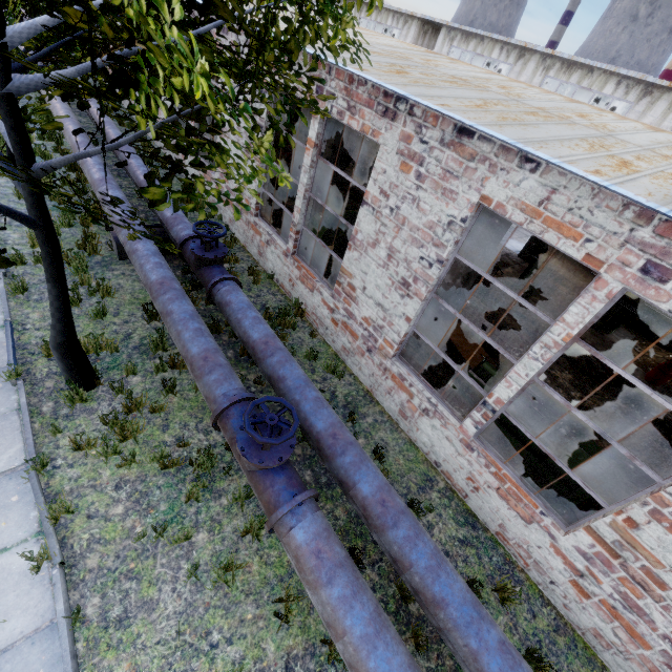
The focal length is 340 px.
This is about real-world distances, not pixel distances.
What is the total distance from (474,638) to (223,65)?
631 cm

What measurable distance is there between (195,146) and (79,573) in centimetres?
506

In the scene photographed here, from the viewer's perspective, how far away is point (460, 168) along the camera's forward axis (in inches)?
181

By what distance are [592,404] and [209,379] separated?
9689mm

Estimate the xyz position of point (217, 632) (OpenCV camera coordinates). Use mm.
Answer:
(-1384, 3476, 3938)

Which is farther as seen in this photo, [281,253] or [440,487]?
[281,253]

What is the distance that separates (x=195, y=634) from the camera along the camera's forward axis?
388 centimetres

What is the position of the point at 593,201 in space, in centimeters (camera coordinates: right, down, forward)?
(276, -144, 359)

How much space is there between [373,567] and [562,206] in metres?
5.34

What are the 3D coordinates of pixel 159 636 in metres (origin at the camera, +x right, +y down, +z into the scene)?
(-1.99, 3.39, 3.78)

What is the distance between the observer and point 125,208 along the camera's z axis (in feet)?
24.8

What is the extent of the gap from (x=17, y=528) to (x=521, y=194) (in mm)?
7404

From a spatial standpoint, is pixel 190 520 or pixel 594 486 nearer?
pixel 190 520

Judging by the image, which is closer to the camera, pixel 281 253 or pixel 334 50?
pixel 334 50

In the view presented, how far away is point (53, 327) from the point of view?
181 inches

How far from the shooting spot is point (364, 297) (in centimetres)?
670

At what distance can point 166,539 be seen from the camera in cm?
425

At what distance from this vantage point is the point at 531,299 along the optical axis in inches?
503

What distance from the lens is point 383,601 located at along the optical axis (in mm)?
4602

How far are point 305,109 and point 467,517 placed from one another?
2752 centimetres

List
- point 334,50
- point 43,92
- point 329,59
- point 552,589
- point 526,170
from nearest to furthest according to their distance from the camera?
point 334,50, point 526,170, point 552,589, point 329,59, point 43,92

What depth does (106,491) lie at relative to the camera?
465cm

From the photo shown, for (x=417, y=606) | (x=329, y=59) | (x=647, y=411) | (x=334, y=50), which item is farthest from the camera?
(x=647, y=411)
